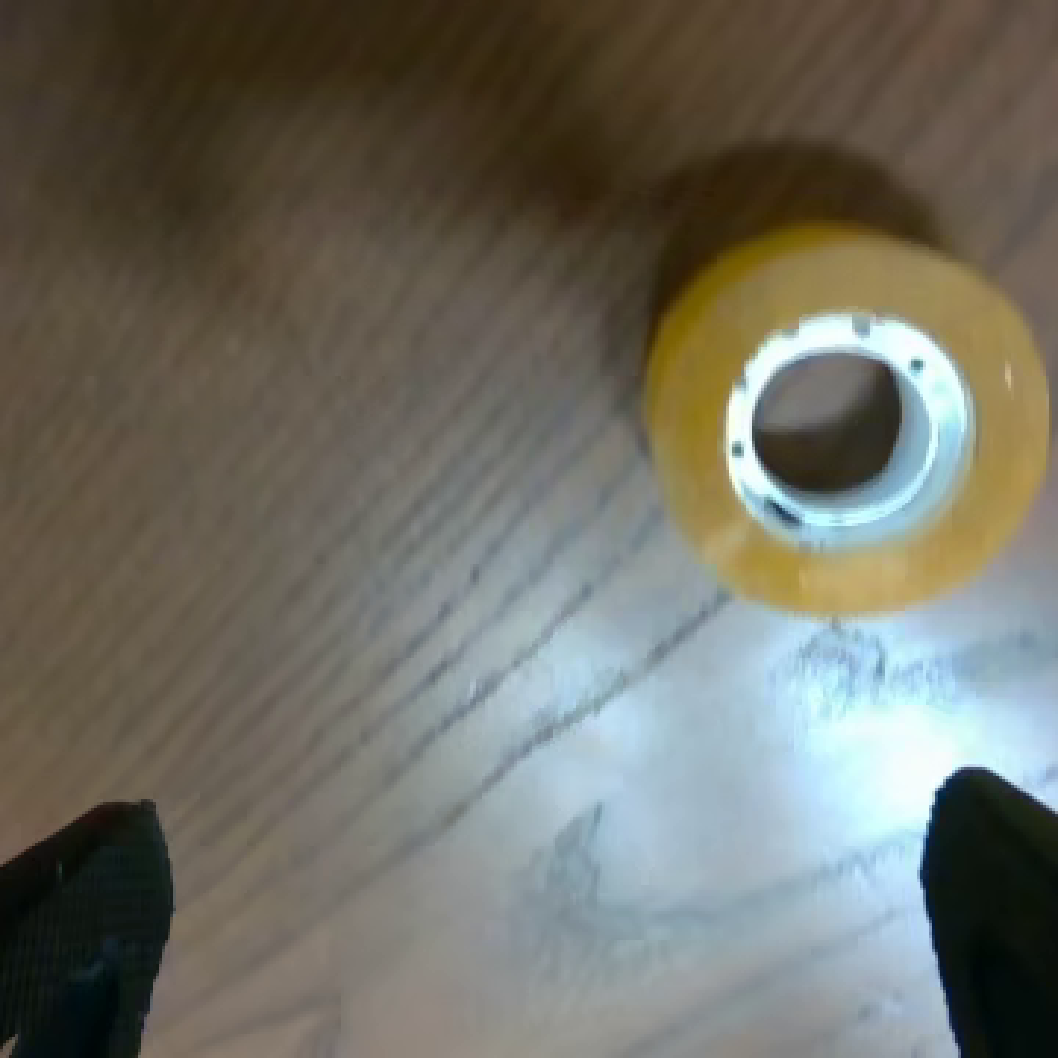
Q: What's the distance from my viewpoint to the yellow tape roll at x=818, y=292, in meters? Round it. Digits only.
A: 0.12
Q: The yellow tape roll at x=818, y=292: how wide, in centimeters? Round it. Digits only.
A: 5
